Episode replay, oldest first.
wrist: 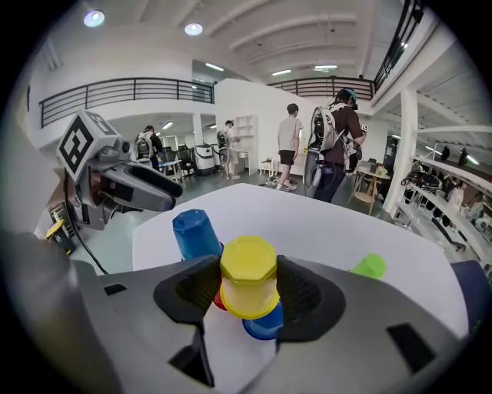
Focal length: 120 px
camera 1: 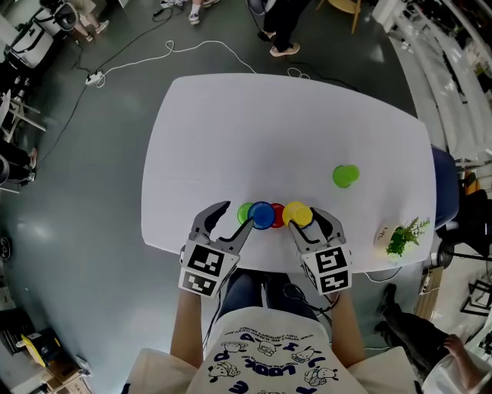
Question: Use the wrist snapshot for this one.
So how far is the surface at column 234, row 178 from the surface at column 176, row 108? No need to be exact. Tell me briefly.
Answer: Just about 3.3 m.

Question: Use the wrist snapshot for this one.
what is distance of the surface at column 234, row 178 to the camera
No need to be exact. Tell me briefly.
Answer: Somewhere near 3.5 m.

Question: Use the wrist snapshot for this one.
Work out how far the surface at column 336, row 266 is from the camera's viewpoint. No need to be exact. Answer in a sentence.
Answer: It's about 0.2 m away.

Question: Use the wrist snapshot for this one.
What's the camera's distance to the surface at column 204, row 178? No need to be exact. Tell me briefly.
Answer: 3.7 m, roughly.

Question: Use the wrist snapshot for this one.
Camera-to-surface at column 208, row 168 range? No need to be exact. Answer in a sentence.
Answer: It's 4.0 m away.

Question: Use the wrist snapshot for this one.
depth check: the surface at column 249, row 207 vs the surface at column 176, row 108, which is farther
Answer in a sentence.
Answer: The surface at column 176, row 108 is more distant.

